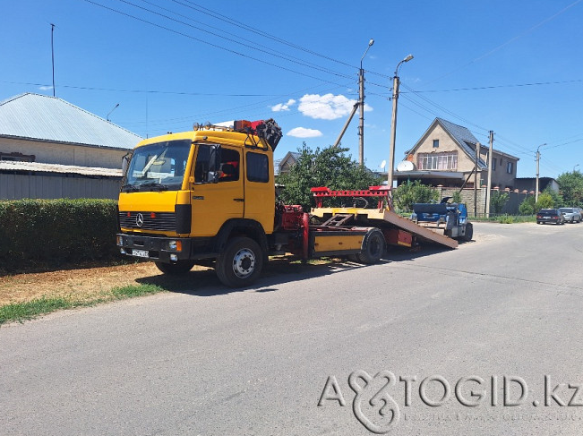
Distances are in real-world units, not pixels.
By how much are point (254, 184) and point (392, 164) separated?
43.0 feet

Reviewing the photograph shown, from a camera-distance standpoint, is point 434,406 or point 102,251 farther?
point 102,251

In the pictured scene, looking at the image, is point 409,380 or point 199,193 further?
point 199,193

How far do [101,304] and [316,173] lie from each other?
1158cm

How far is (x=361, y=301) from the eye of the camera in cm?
713

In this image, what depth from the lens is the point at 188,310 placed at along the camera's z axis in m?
6.40

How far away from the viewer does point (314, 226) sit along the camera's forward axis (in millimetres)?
10355

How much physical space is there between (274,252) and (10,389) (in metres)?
5.72

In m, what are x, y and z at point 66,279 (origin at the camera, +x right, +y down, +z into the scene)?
(-4.26, 1.17, 8.20)

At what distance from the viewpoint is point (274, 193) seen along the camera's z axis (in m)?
8.56

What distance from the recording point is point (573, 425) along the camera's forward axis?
3.34 m

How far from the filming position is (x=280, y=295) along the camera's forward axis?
24.4ft

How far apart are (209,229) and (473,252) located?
1043cm

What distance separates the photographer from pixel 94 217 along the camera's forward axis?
9595 mm

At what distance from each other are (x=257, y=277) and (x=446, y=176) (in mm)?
41359

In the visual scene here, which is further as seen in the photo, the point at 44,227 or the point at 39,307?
the point at 44,227

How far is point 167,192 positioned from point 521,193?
4868 centimetres

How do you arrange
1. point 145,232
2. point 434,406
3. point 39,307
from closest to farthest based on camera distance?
1. point 434,406
2. point 39,307
3. point 145,232

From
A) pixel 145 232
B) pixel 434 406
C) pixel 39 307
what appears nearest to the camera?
pixel 434 406

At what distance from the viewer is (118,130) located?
73.0 feet

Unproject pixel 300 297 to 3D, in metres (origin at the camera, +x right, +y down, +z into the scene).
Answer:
(0.15, 1.35, 7.30)

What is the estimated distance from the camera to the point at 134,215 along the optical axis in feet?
25.0

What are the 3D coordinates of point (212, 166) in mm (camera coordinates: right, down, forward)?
(-1296, -855, 7104)
